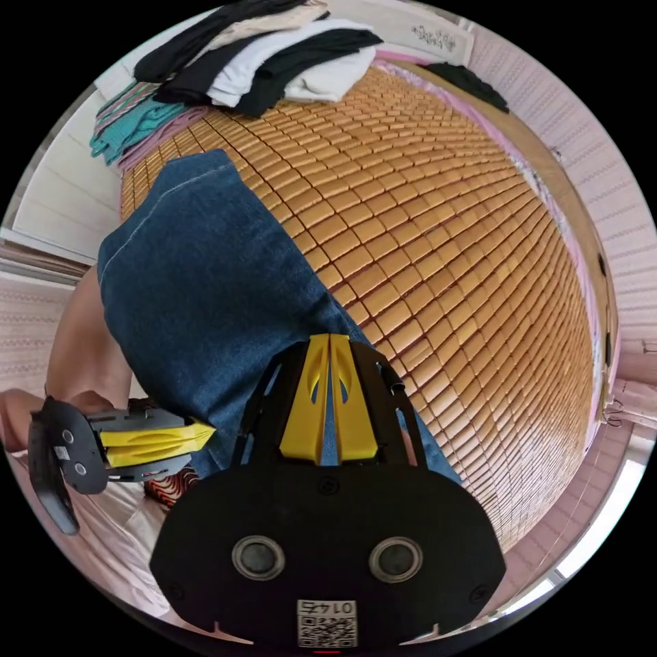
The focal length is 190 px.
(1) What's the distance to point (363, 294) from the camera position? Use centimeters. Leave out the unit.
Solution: 20.4
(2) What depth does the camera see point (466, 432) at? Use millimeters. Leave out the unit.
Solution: 207
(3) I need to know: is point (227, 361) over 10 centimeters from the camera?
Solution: Yep
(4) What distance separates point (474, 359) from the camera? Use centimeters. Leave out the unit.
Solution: 21.3
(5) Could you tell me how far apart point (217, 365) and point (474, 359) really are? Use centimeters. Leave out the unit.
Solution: 31.2
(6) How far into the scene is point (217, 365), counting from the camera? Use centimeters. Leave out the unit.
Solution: 17.4
